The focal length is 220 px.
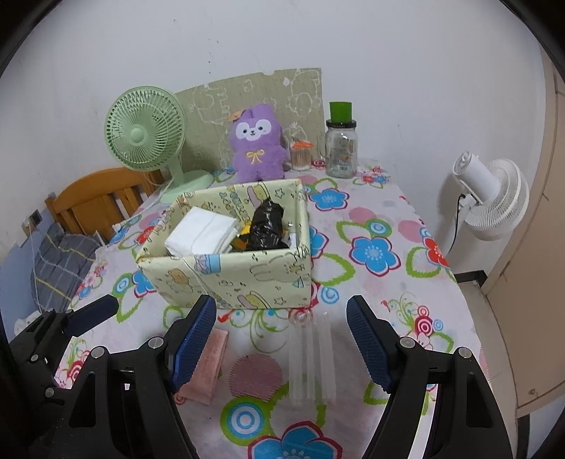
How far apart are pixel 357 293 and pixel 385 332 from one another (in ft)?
0.617

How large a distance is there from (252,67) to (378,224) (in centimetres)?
50.7

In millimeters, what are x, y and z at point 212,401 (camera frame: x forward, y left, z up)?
(173, 71, -166)

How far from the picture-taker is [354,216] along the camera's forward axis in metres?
0.378

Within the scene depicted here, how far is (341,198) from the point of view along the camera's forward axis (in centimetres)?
42.8

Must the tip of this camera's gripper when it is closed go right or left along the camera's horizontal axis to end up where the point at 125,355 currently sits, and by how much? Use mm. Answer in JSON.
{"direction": "left", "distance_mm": 64}

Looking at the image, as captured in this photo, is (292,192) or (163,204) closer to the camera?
(292,192)

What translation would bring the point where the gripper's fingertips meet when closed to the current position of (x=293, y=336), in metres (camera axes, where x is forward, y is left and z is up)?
(0.097, -0.013, -0.069)

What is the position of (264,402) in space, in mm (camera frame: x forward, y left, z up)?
(171, 16, -158)

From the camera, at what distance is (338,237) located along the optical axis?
0.340 m

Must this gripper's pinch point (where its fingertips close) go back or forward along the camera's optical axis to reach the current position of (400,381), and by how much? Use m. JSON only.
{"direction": "back", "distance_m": 0.077}

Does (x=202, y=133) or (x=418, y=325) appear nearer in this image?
(x=418, y=325)

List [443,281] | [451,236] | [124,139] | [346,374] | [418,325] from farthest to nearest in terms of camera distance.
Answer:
[451,236] > [124,139] > [443,281] > [418,325] > [346,374]

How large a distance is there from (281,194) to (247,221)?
70 millimetres

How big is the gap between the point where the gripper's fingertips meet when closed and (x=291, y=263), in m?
0.070

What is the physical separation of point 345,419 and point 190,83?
766 millimetres

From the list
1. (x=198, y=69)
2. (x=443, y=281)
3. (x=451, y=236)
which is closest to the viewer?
(x=443, y=281)

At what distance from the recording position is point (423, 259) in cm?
28.0

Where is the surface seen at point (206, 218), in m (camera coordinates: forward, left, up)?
(0.257, 0.092, 0.029)

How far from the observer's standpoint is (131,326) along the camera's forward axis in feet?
0.813

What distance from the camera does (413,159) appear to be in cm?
56.5

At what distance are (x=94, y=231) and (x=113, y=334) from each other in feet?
3.003

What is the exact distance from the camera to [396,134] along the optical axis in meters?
0.524

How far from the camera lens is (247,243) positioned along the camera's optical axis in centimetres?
30.1

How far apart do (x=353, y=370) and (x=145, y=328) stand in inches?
10.71

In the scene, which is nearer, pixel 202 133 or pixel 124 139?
pixel 124 139

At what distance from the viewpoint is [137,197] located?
698 mm
